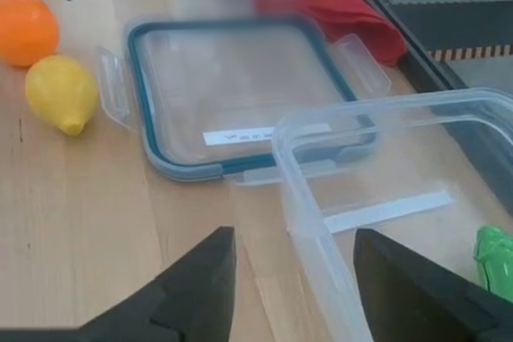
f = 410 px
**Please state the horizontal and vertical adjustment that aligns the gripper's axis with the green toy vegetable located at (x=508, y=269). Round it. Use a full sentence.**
The gripper is lined up with the green toy vegetable located at (x=508, y=269) once it moves 5 inches to the right and 3 inches down.

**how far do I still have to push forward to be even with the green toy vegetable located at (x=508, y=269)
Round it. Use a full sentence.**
Along where the gripper points, the separation between its tips and the green toy vegetable located at (x=508, y=269) is 4 inches.

